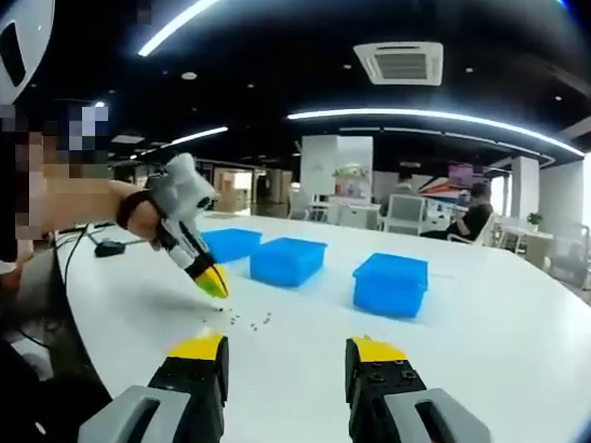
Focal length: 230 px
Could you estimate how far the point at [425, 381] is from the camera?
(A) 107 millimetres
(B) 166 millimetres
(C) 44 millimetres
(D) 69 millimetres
B
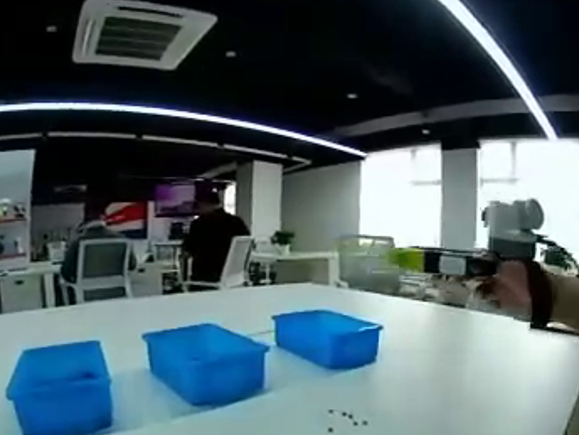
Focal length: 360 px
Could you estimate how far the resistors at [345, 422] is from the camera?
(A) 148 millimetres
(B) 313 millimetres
B
